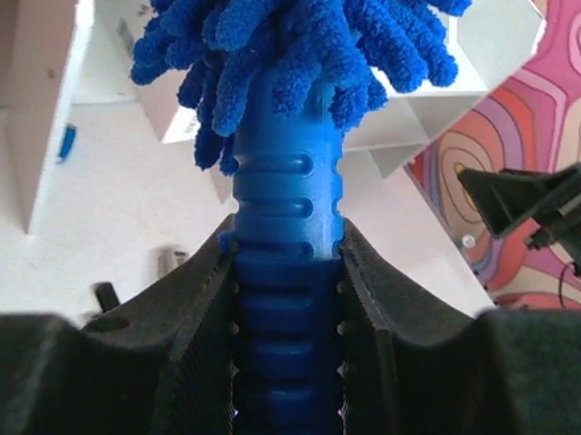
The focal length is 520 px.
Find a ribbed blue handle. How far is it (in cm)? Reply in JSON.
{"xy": [288, 185], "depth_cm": 10.8}
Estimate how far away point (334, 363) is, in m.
0.107
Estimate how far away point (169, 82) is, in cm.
38.1
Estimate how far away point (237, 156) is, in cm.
11.3
